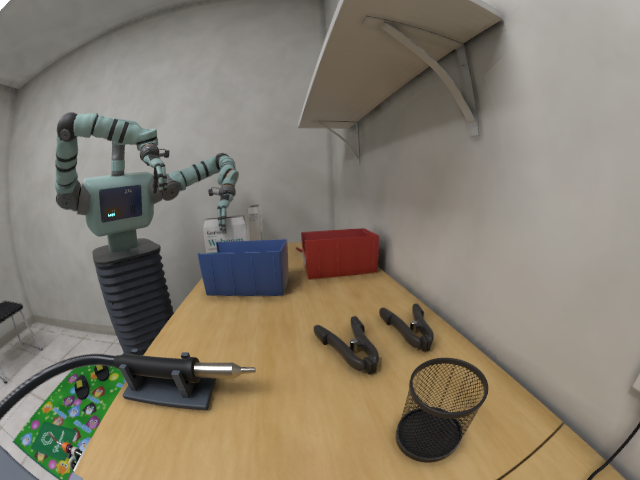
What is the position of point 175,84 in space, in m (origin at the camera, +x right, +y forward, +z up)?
(-0.958, 1.175, 1.031)

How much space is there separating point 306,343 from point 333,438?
0.211 meters

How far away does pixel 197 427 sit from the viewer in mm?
217

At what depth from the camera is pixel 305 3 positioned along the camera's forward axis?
1.172 meters

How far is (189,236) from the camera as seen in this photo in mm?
1405

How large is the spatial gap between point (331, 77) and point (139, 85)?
5.186ft

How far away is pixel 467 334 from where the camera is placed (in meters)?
0.390

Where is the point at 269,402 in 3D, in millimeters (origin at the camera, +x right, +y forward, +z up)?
(-70, 278, -224)

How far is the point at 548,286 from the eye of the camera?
0.219 m

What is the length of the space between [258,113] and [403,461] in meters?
1.608

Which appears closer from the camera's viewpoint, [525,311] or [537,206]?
[537,206]

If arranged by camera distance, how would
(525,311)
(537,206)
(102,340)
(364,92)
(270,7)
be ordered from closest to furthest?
1. (537,206)
2. (525,311)
3. (364,92)
4. (270,7)
5. (102,340)

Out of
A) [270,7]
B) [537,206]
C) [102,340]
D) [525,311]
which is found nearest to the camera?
[537,206]

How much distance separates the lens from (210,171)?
1.042m

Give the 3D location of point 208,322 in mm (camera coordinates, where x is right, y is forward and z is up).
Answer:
(-252, 486, -186)

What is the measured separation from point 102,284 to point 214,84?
1.310 metres

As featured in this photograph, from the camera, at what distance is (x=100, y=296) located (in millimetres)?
1349

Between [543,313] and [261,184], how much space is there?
1.438m

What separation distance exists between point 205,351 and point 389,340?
1.128 feet

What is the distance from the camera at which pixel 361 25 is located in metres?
0.286

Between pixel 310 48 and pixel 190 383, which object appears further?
pixel 310 48

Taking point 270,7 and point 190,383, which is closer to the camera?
point 190,383

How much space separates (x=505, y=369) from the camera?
0.279 metres
